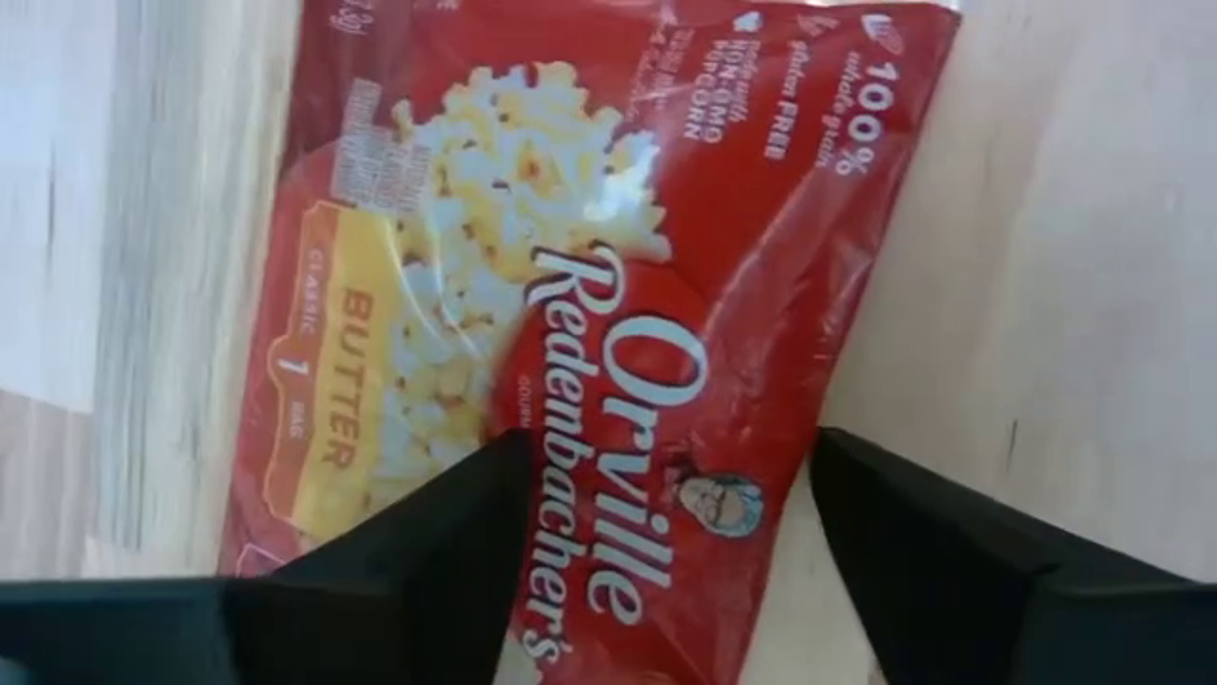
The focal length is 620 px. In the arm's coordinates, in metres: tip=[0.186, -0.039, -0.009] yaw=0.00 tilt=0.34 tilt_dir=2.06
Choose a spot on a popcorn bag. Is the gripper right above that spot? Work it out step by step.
Popcorn bag: pixel (569, 286)
Going straight down, the gripper lands at: (670, 455)
Offset right in the picture ≈ -0.015 m
Offset up in the picture ≈ 0.029 m
Picture right, in the arm's axes = (cos(yaw), sin(yaw)) = (cos(0.00), sin(0.00)) = (1.000, 0.000)
Picture up, in the arm's axes = (-sin(yaw), cos(yaw)) = (0.000, 1.000)
Move = offset right × picture right + offset up × picture up = -0.015 × (1.000, 0.000) + 0.029 × (0.000, 1.000) = (-0.015, 0.029) m
New position = tip + move = (0.186, -0.039) + (-0.015, 0.029) = (0.171, -0.010) m
Distance to move = √((-0.015)² + 0.029²) = 0.033 m
Lined up (within 0.02 m)? 0.033 ≥ 0.02, so no
